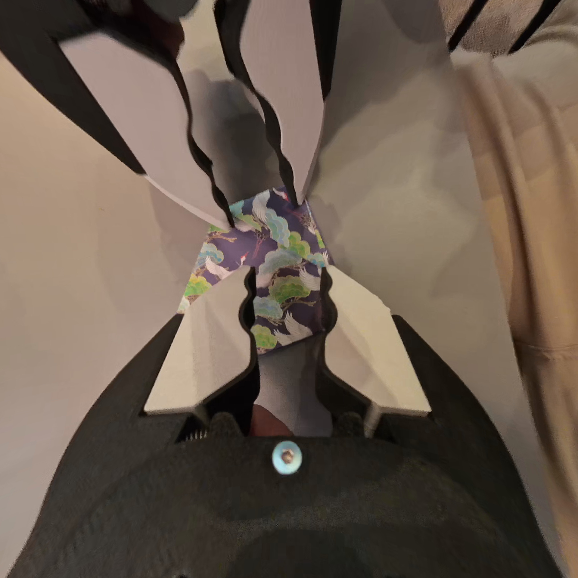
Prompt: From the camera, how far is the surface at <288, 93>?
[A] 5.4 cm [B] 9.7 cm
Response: B

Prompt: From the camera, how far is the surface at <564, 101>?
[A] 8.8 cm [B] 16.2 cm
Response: B

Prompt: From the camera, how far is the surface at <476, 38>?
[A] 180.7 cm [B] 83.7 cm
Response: B

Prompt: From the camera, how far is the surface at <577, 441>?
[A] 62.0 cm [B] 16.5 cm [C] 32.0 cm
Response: B

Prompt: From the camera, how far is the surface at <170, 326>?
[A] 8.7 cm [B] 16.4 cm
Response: A

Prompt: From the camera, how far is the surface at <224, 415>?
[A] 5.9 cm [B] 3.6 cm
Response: A

